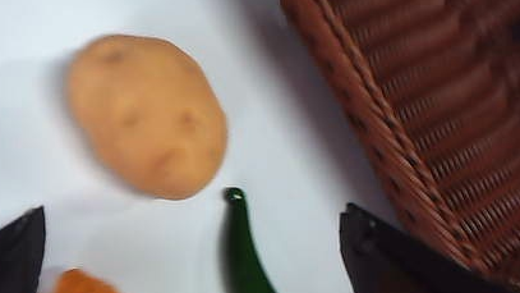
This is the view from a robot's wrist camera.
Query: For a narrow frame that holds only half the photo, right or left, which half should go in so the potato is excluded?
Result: Right
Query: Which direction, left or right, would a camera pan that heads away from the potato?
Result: Right
